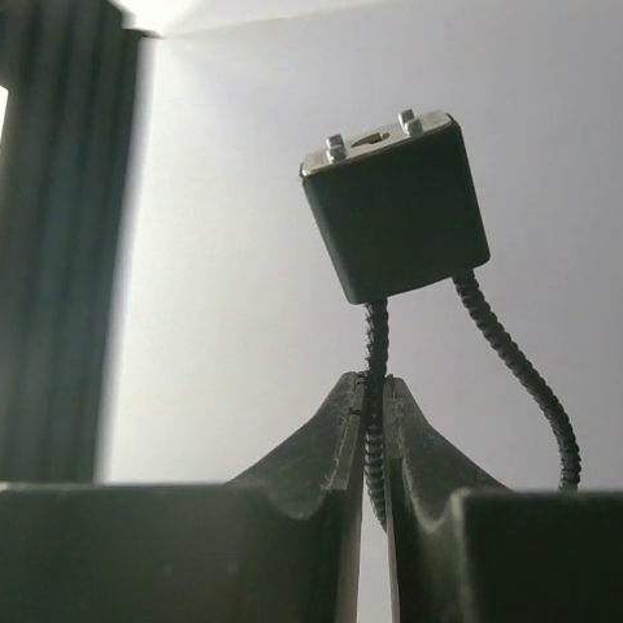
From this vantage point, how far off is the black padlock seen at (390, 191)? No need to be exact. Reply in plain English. Its depth is about 0.11 m.
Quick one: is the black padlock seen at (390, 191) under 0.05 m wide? Yes
